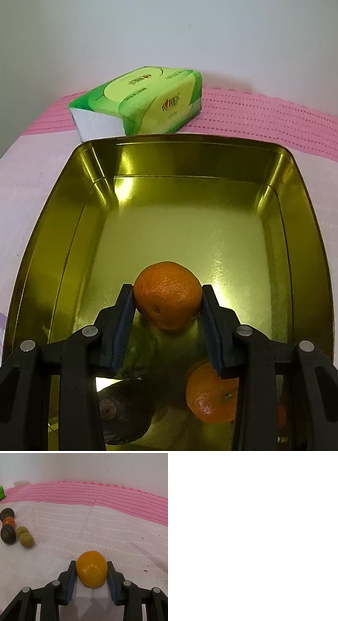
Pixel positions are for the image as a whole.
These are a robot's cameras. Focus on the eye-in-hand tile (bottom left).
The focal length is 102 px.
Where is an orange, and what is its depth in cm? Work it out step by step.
Pixel: (92, 569)
Edges: (76, 572), (107, 566)
Apparent size = √((107 − 76)² + (572 − 566)²) = 32 px
Actual size ≈ 3.4 cm
Depth = focal length × actual size / apparent size = 102 × 3.4 / 32 = 10.8 cm
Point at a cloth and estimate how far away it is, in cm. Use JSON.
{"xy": [123, 533], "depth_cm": 16.5}
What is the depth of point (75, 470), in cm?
29.2
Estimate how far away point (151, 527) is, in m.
0.178
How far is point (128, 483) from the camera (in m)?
0.285
